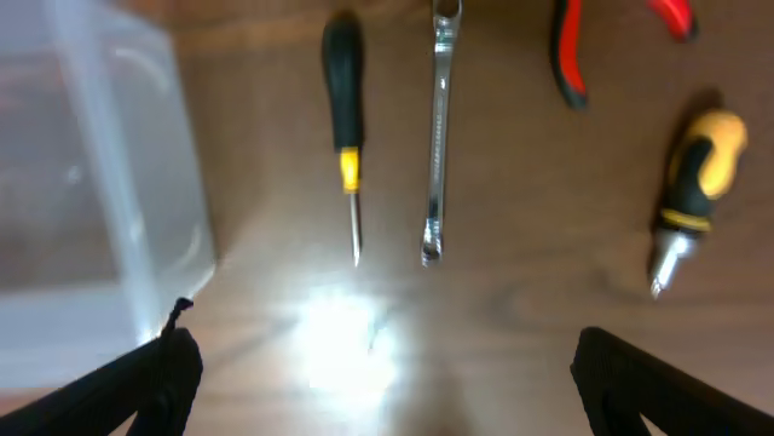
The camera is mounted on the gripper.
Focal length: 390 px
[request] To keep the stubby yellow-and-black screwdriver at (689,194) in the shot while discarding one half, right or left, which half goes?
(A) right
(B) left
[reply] (B)
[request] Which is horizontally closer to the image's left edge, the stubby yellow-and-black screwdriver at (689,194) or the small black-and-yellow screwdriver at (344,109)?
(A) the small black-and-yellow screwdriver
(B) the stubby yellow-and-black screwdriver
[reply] (A)
